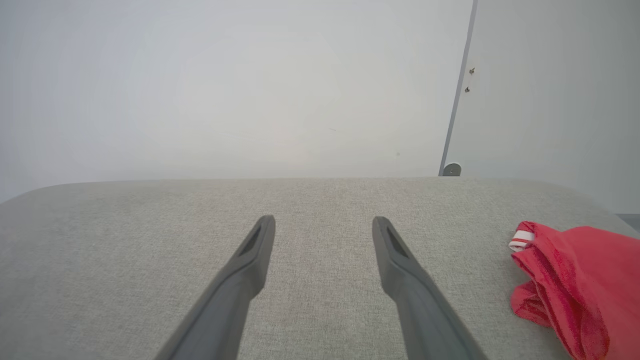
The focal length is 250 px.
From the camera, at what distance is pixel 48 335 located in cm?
20.3

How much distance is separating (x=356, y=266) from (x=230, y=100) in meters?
0.47

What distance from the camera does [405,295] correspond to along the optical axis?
0.07 metres

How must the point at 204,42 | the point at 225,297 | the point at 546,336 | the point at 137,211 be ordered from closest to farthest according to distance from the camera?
the point at 225,297 → the point at 546,336 → the point at 137,211 → the point at 204,42

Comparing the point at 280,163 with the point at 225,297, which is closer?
the point at 225,297

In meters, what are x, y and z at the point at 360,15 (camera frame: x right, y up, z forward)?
(0.080, 0.302, 0.447)

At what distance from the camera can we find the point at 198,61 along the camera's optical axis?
20.23 inches

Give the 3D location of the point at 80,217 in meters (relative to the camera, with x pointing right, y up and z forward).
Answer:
(-0.355, -0.058, 0.356)

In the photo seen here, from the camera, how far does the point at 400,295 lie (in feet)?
0.24

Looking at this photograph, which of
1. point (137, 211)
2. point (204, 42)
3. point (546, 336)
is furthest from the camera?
point (204, 42)

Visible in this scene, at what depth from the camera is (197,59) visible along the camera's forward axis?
51.3cm

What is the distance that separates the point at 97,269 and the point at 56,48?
58.4 cm

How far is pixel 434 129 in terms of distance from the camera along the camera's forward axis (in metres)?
0.54

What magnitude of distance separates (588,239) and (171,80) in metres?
0.71

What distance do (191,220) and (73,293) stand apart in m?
0.13

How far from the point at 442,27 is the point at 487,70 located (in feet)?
0.43

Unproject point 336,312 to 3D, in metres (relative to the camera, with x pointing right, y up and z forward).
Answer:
(0.016, -0.112, 0.204)

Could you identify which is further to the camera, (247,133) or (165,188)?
(247,133)

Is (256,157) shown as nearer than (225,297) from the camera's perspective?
No

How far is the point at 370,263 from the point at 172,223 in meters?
0.26

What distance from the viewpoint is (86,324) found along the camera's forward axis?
21.0 centimetres

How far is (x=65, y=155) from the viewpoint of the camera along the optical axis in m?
0.66

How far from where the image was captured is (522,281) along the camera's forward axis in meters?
0.22
